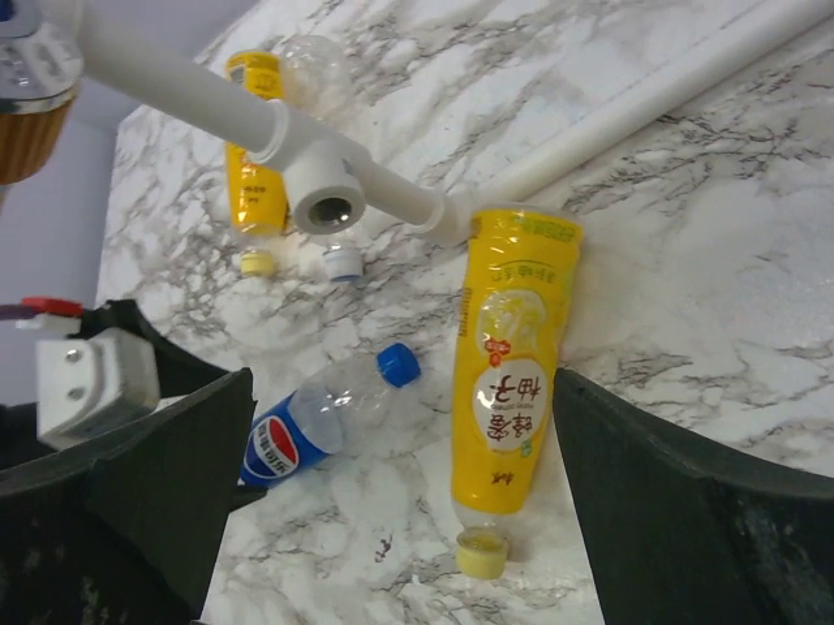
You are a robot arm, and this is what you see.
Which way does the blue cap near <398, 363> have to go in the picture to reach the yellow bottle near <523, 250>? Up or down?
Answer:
Up
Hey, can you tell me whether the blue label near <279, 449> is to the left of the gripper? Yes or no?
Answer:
Yes
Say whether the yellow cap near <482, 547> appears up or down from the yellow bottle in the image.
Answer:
Down
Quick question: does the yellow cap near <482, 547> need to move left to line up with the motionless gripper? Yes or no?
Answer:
Yes
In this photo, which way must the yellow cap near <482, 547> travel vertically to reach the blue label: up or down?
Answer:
Up
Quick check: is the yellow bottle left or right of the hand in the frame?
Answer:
Right
